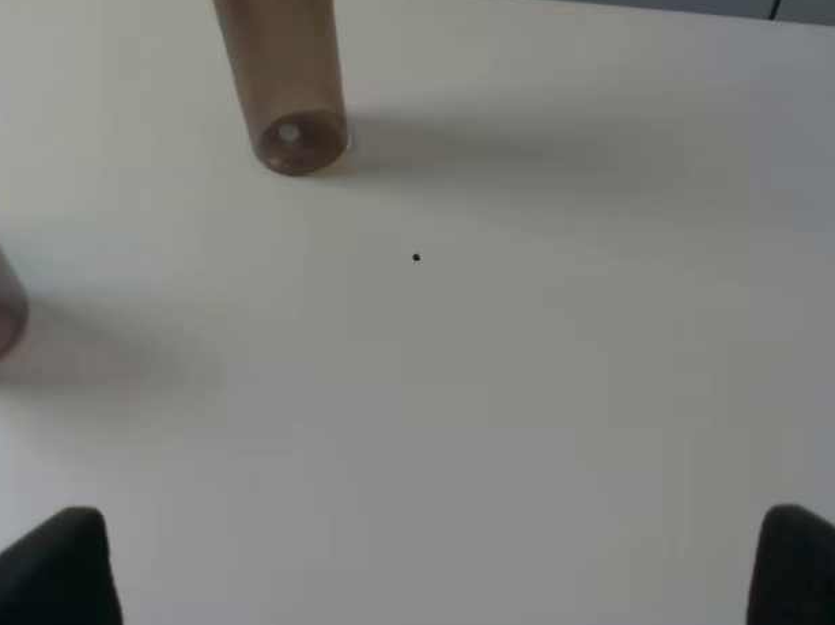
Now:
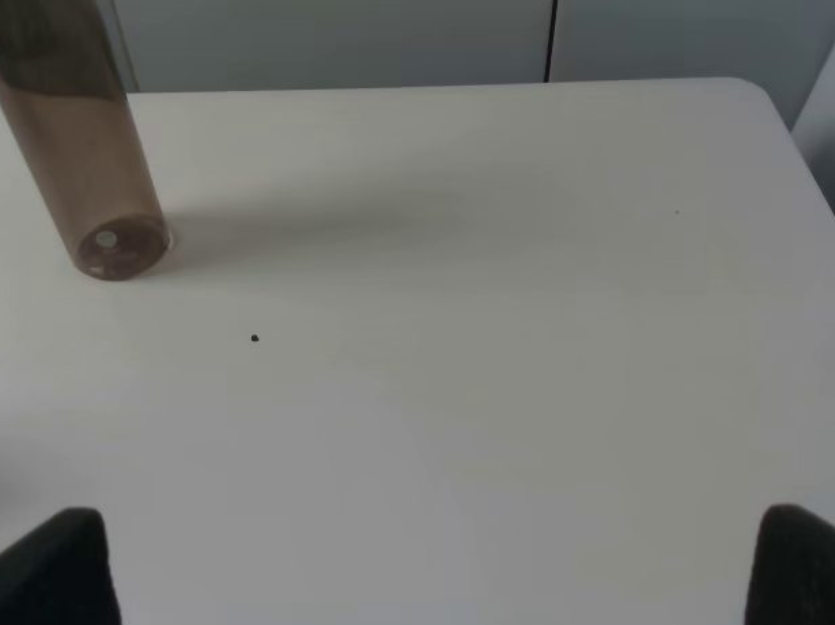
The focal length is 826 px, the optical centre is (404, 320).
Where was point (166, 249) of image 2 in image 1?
[343, 150]
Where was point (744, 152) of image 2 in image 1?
out of view
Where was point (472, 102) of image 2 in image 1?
[687, 34]
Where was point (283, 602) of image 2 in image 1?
[412, 527]
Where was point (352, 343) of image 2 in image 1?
[517, 278]
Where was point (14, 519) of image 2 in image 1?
[170, 393]
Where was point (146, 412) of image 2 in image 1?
[303, 312]
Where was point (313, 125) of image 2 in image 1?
[509, 38]
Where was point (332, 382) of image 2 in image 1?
[490, 315]
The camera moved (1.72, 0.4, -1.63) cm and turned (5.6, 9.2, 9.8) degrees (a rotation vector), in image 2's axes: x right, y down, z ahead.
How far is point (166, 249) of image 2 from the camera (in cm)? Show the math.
Match in image 1: (343, 150)
Lens distortion: small
Corrected for the turn = (343, 150) rotated by (-5.6, -9.2, -9.8) degrees = (187, 253)
Parallax in x = 187 − 166 = 21 px
Pixels from centre = 187 − 404 = -217 px
Depth = (focal length × move right − pixels from centre × move ahead) ÷ parallax = (826 × 1.72 − (-217) × (-1.63)) ÷ 21 = (1420.72 − 353.71) ÷ 21 = 1067.01 ÷ 21 = 50.8 cm
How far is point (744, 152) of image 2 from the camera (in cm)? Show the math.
Match in image 1: out of view, so can't triangulate
Depth ≈ 60.4 cm
